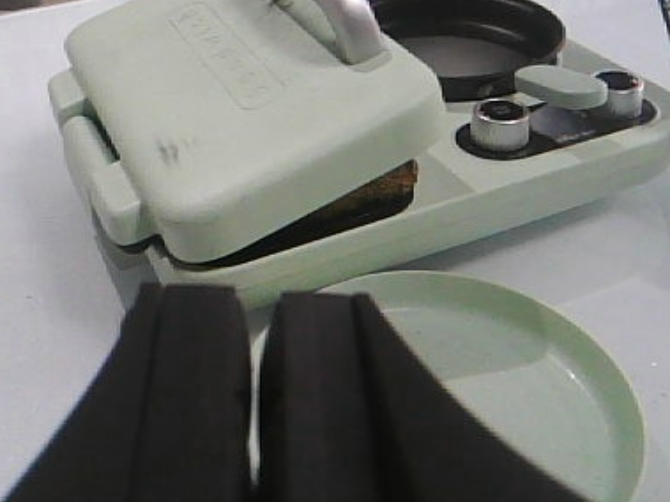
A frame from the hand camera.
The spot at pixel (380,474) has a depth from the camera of 0.086 meters.
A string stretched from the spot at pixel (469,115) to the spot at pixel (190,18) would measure 0.191 meters.
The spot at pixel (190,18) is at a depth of 0.545 meters.
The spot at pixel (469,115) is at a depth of 0.555 meters.
